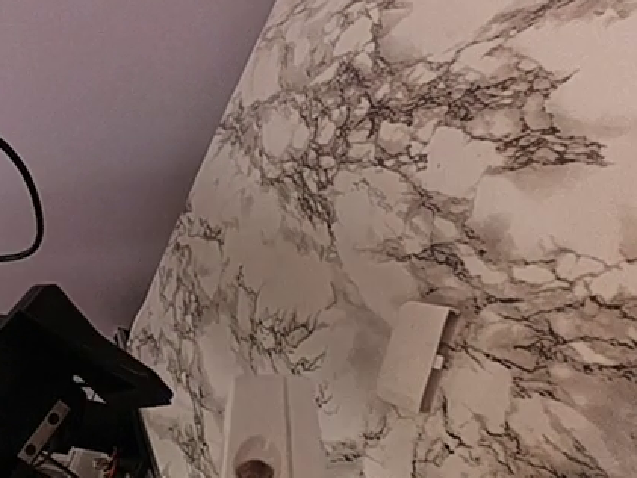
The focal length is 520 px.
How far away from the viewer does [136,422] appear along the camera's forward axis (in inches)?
21.75

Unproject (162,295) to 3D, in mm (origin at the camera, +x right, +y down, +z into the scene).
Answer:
(-196, 71, 634)

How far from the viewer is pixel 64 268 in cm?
68.5

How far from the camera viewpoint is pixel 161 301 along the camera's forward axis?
632 millimetres

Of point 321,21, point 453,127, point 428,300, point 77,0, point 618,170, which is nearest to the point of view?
point 618,170

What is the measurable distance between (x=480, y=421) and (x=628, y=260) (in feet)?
0.316

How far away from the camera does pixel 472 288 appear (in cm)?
25.4

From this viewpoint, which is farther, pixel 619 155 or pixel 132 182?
pixel 132 182

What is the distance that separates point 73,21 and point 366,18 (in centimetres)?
42.0

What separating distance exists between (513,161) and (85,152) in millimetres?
587

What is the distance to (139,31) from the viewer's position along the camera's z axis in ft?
2.146

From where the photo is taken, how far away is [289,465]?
0.231 feet

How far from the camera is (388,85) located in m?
0.375

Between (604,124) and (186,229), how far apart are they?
520 millimetres

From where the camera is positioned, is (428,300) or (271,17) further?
(271,17)

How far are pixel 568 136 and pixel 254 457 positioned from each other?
22.3cm

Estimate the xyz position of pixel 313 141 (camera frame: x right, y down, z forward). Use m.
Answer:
(-0.003, -0.083, 0.442)

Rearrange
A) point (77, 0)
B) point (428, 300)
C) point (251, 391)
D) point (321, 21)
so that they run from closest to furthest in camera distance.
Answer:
1. point (251, 391)
2. point (428, 300)
3. point (321, 21)
4. point (77, 0)

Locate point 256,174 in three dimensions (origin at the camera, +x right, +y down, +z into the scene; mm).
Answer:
(-62, -65, 520)

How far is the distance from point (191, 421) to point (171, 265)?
0.246 m

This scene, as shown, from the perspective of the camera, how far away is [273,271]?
1.390ft

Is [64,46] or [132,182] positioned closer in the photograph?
[64,46]

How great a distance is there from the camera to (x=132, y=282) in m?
0.736
